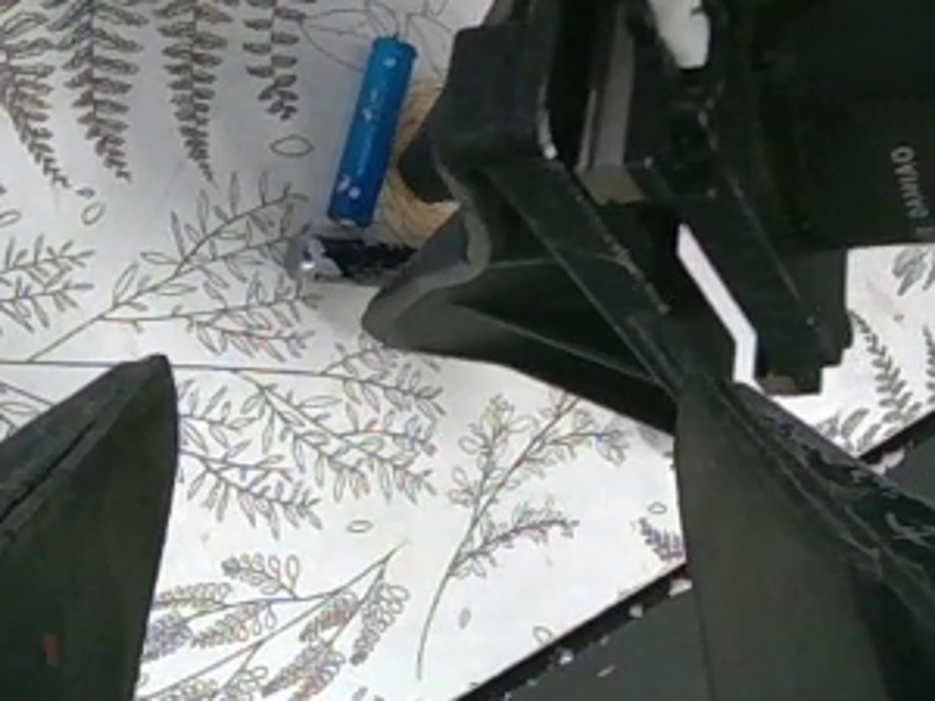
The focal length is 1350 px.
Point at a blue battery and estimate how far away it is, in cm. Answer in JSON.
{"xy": [391, 57], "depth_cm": 29.7}
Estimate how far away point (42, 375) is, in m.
0.265
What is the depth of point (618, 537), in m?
0.324
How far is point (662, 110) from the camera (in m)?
0.170
